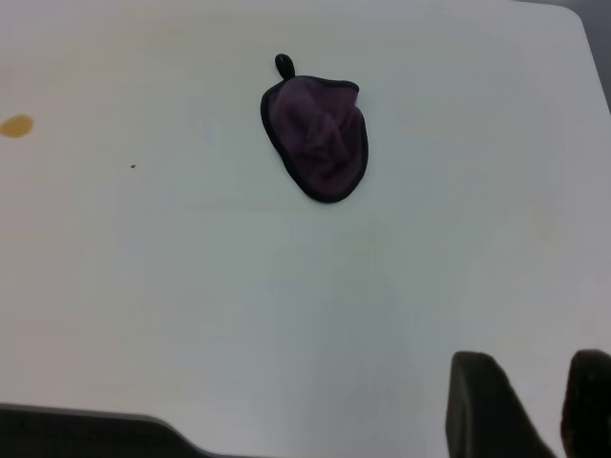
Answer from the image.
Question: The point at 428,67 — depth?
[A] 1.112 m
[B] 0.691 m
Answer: [B] 0.691 m

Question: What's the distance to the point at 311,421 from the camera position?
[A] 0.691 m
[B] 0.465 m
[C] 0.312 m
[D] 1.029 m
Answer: [B] 0.465 m

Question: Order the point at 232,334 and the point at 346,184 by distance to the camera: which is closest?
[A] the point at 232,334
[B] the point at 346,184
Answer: [A] the point at 232,334

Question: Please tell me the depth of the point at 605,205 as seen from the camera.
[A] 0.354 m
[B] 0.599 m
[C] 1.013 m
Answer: [B] 0.599 m

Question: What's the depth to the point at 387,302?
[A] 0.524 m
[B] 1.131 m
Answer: [A] 0.524 m

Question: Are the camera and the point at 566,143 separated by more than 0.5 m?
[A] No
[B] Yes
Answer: [B] Yes

